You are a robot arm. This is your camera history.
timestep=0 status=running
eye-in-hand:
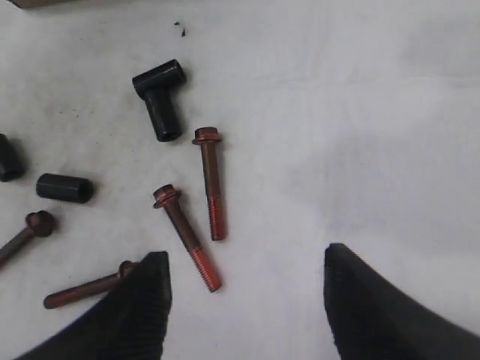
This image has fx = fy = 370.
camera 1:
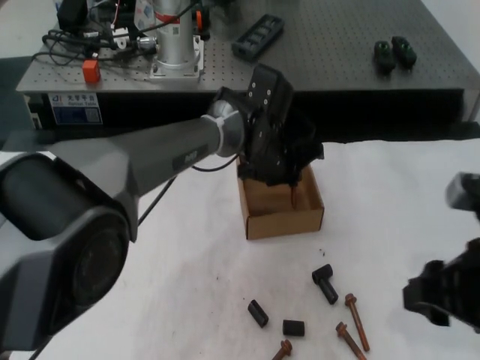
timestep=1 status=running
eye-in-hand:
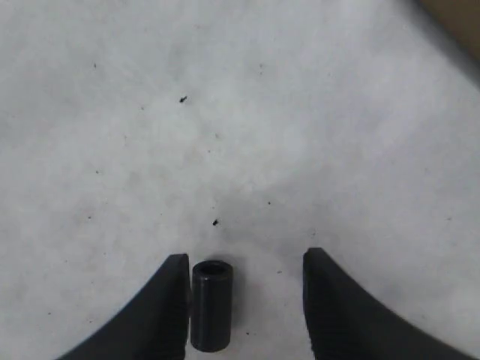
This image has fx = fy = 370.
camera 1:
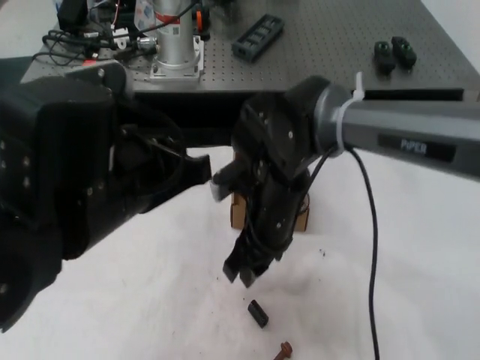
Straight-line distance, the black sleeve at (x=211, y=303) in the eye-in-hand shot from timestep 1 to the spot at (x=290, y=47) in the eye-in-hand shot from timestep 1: 10.4 centimeters.
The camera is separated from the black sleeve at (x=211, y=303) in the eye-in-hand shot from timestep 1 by 14.6 centimeters.
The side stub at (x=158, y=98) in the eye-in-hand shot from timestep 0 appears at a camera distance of 28.9 centimeters.
